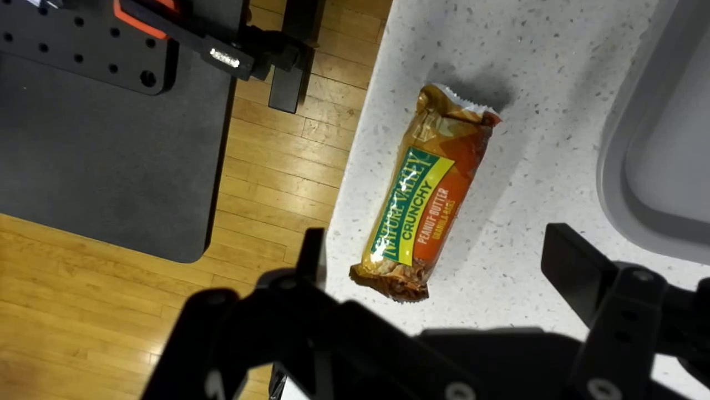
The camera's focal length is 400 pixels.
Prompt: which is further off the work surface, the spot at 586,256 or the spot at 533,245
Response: The spot at 586,256.

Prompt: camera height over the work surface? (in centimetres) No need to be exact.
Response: Approximately 23 centimetres.

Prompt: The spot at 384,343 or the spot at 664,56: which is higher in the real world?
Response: The spot at 384,343.

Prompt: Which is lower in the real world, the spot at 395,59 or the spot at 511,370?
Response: The spot at 395,59.

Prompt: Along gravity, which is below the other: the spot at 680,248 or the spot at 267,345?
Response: The spot at 680,248.

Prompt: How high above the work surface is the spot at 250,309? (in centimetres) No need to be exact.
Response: Approximately 14 centimetres.

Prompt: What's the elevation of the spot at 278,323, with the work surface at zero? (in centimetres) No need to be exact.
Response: Approximately 14 centimetres.

